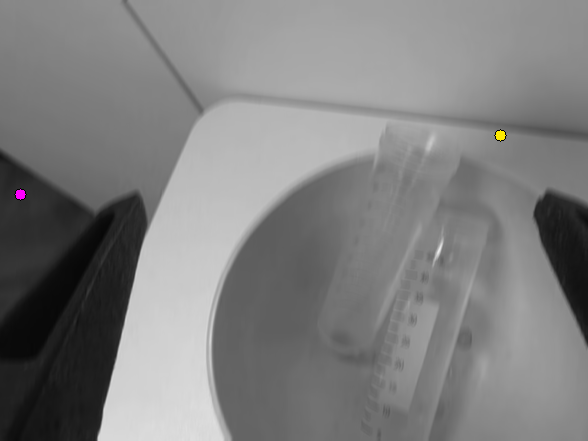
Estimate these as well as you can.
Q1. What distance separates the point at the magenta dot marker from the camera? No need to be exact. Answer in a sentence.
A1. In camera coordinates, the point at the magenta dot marker has a depth of 1471 mm.

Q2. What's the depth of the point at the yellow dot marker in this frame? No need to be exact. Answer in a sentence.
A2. The point at the yellow dot marker is at a depth of 280 mm.

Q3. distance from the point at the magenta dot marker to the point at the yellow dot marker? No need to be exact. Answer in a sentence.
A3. Taking depth into account, the point at the magenta dot marker and the point at the yellow dot marker are 1510 mm apart.

